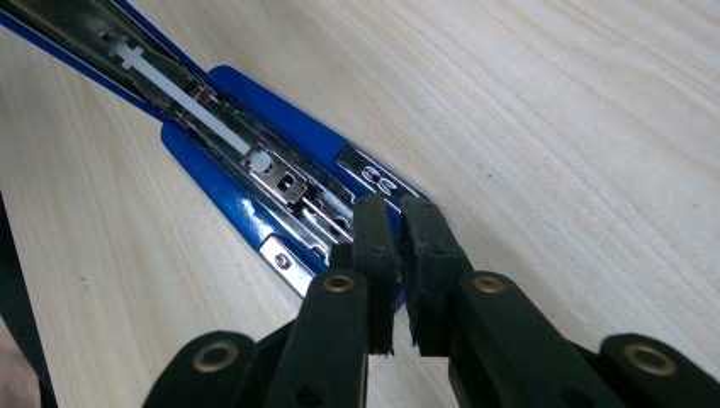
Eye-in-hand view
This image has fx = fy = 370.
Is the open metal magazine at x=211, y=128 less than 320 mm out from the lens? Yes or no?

Yes

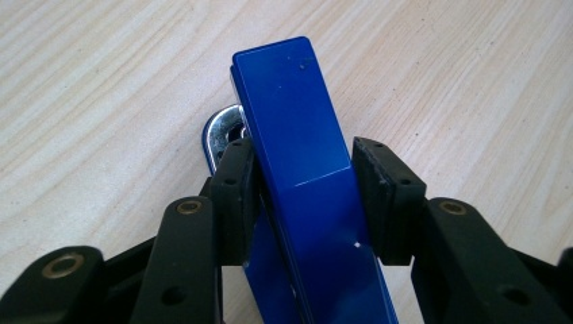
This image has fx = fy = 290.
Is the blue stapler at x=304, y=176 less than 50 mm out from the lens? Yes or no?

No

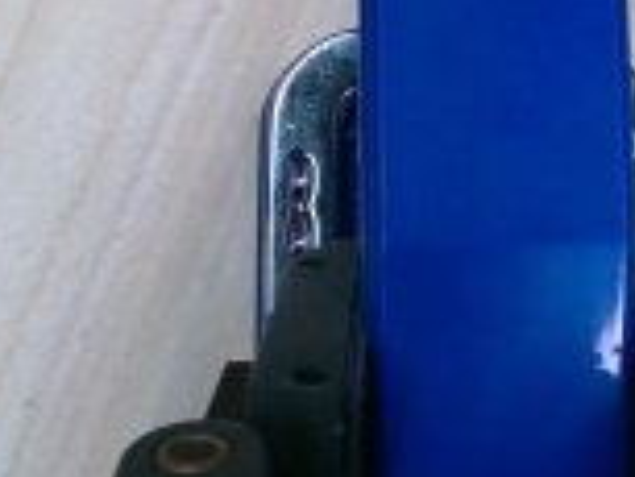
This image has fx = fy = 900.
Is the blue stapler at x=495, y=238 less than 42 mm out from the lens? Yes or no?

No

